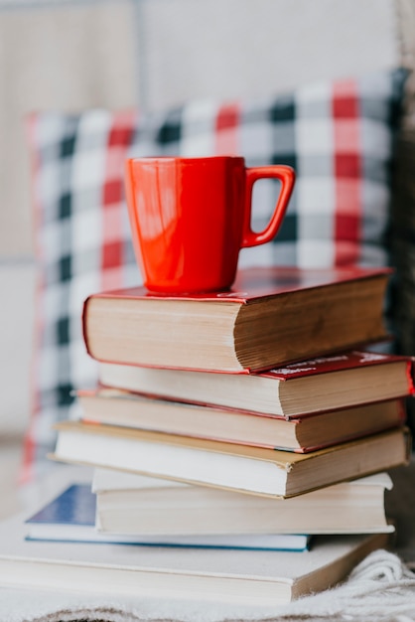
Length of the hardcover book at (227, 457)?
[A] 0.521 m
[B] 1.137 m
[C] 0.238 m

[C]

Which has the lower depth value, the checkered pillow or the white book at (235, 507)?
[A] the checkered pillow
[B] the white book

[B]

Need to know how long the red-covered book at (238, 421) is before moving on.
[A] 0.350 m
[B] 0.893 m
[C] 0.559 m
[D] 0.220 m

[D]

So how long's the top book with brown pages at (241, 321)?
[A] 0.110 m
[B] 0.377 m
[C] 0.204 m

[C]

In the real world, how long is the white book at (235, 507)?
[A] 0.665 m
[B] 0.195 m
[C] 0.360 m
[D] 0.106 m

[B]

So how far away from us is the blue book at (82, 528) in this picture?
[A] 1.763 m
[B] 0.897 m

[B]

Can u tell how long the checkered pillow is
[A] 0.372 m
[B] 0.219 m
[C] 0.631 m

[A]

